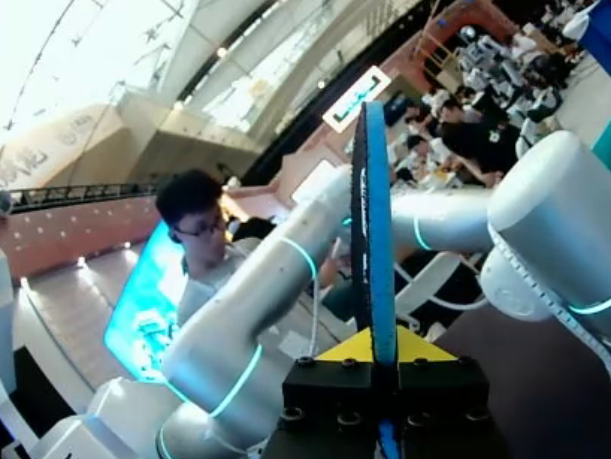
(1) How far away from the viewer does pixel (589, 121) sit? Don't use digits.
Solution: Two hundred six centimetres.
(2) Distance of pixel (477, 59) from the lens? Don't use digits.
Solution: Three hundred sixty-eight centimetres.
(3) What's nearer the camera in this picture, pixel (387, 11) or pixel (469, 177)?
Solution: Pixel (469, 177).
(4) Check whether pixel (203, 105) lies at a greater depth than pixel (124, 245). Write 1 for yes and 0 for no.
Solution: 1
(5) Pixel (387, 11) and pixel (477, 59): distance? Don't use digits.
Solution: Three hundred forty-seven centimetres.
